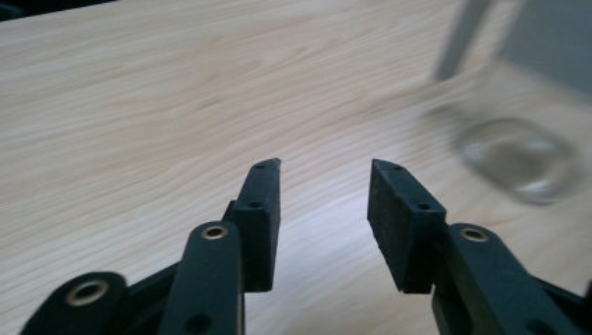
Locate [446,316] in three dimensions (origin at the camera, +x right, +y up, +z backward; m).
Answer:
(0.034, -0.033, -0.068)

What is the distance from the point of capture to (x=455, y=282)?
0.214 ft

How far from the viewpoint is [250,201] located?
0.269 ft

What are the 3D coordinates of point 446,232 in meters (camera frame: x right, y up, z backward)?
(0.037, -0.016, -0.075)

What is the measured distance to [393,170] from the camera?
10.2 centimetres

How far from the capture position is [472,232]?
0.07 m

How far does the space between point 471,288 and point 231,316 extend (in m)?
0.05

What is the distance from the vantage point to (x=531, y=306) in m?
0.05

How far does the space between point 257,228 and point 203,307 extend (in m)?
0.03

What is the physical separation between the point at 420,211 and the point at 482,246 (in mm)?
15

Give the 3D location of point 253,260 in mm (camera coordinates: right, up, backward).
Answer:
(-12, -25, -82)

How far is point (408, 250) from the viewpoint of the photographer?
7.9 cm

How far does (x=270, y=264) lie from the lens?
0.08 meters

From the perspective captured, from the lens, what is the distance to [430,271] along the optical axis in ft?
0.26

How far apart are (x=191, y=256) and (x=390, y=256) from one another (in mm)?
57

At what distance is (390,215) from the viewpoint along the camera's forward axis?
0.09m
